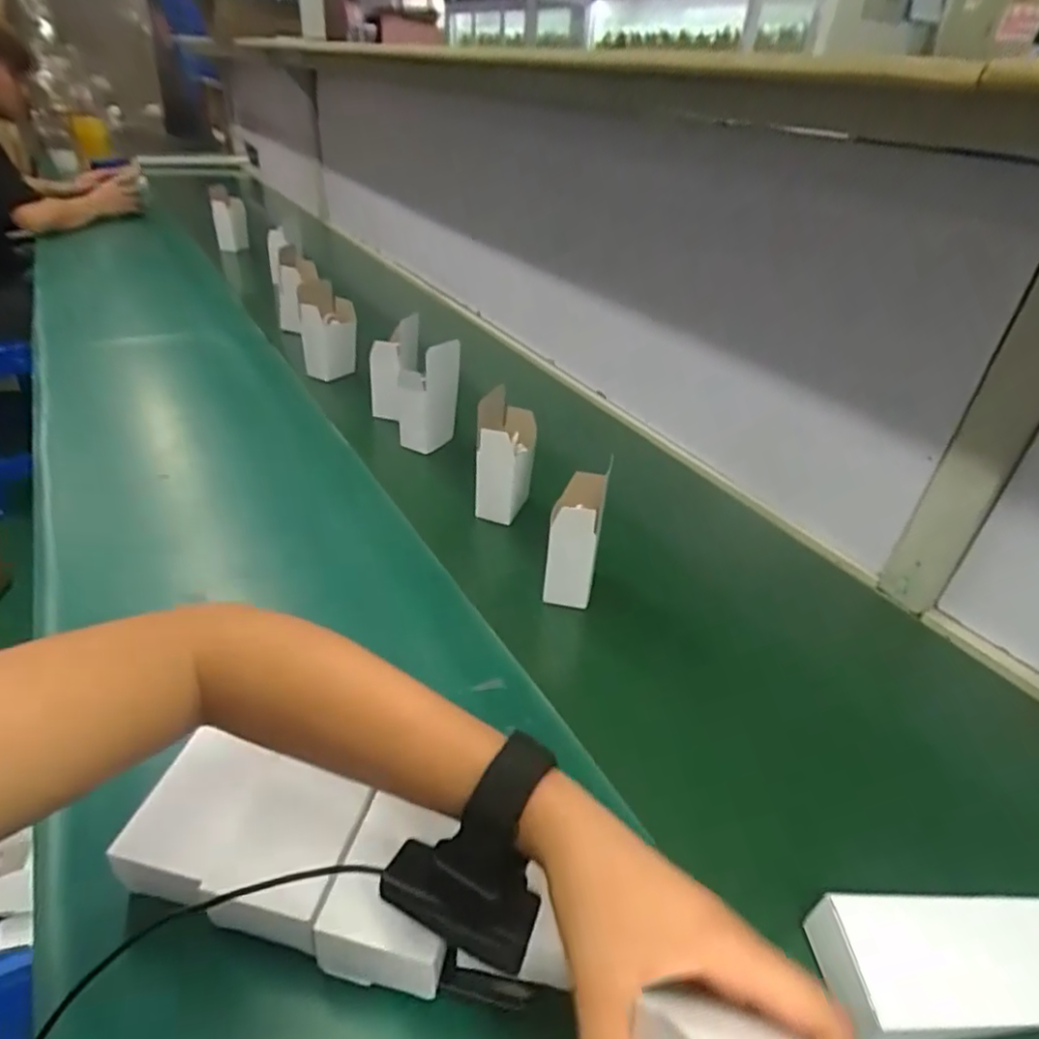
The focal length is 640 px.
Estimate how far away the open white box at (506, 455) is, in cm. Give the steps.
Edge pixels: (503, 386), (499, 525)
Physical size ≈ 15.6 cm
Size in the image = √((503 − 499)² + (525 − 386)²) = 139 px
Depth = focal length × physical size ÷ size in the image = 640 × 15.6 ÷ 139 = 71.8 cm
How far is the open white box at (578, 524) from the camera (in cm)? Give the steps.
Edge pixels: (611, 455), (585, 609)
Physical size ≈ 14.8 cm
Size in the image = √((611 − 585)² + (609 − 455)²) = 156 px
Depth = focal length × physical size ÷ size in the image = 640 × 14.8 ÷ 156 = 60.7 cm
